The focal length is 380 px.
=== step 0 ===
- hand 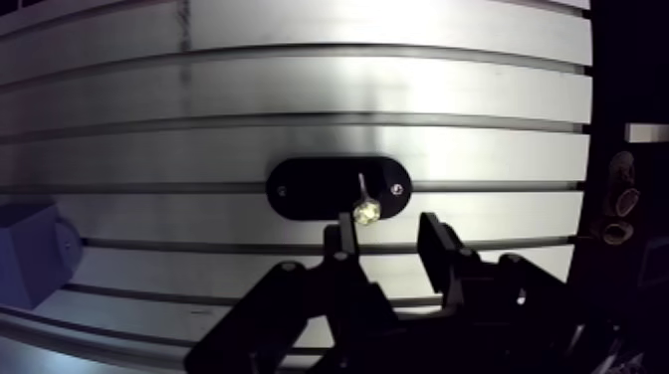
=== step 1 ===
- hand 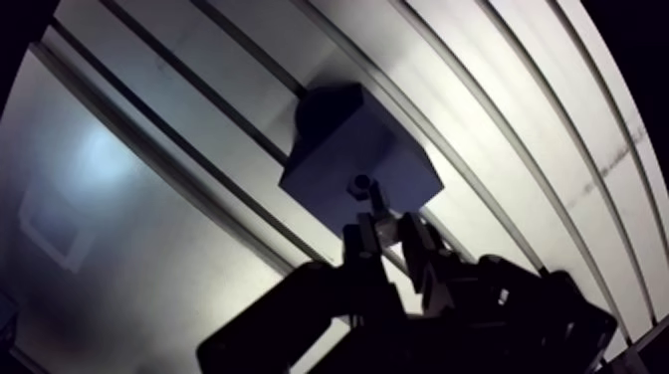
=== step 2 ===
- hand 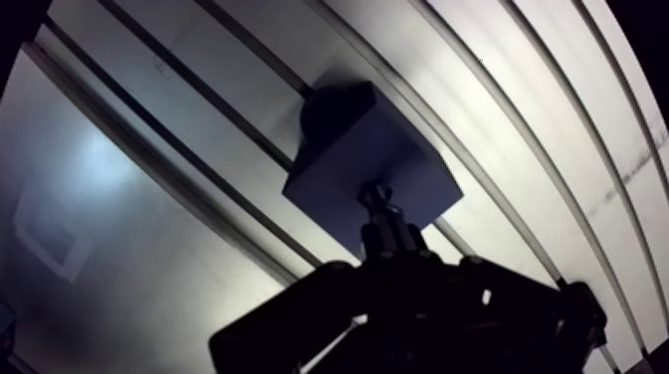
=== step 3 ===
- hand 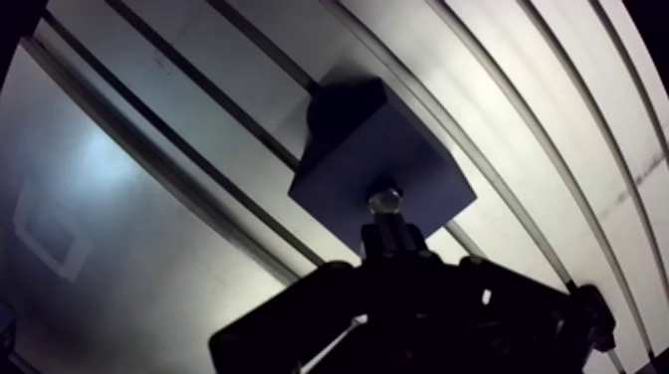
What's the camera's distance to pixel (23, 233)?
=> 32.2 centimetres
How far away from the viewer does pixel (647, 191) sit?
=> 25.2 centimetres
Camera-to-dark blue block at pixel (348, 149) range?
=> 19.3 centimetres
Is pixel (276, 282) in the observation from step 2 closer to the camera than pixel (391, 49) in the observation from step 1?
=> No
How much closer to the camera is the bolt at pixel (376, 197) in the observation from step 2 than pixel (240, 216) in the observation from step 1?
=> 13.2 centimetres
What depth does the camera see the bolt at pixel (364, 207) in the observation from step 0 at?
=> 22.6 centimetres
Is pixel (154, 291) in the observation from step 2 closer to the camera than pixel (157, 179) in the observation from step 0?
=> No
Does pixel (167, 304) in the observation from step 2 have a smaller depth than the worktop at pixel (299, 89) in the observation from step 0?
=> No
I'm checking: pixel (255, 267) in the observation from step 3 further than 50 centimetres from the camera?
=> No
